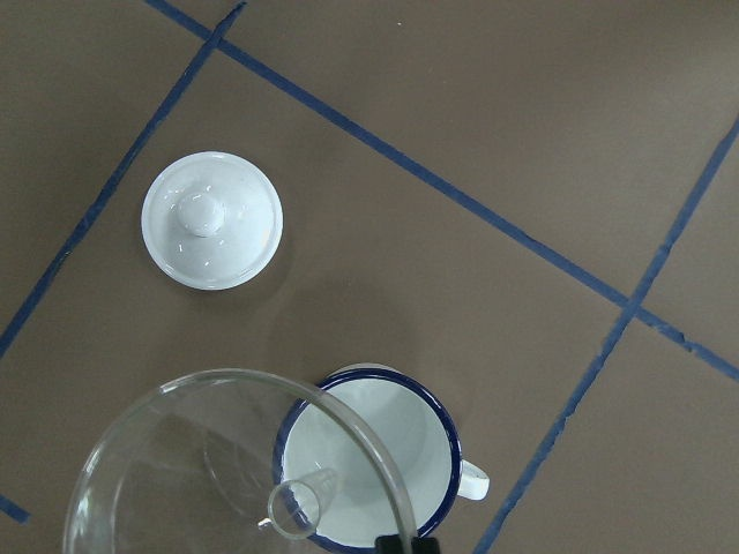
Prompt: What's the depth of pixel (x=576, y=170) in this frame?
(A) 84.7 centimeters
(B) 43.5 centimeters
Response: (B) 43.5 centimeters

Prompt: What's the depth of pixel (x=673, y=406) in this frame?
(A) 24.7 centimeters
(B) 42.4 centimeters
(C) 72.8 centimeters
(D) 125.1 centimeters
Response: (B) 42.4 centimeters

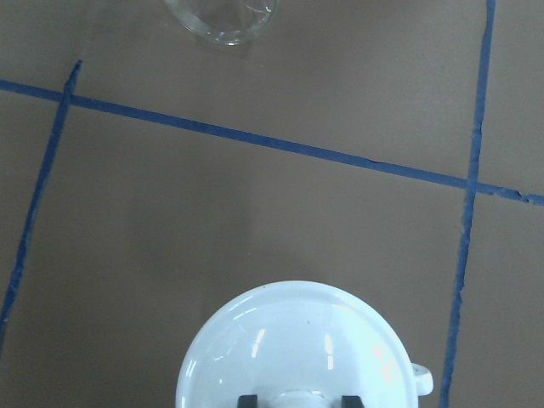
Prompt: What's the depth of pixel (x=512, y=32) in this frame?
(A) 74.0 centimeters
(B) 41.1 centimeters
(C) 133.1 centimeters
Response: (B) 41.1 centimeters

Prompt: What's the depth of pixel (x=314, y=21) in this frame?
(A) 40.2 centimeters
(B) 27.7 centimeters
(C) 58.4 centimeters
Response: (A) 40.2 centimeters

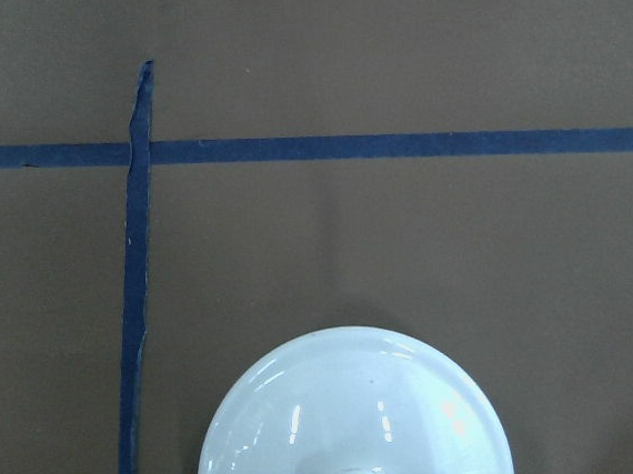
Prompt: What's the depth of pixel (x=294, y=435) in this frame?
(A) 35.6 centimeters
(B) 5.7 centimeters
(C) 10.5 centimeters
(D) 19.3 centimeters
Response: (D) 19.3 centimeters

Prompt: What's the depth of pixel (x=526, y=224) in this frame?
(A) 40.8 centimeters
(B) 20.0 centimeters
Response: (B) 20.0 centimeters

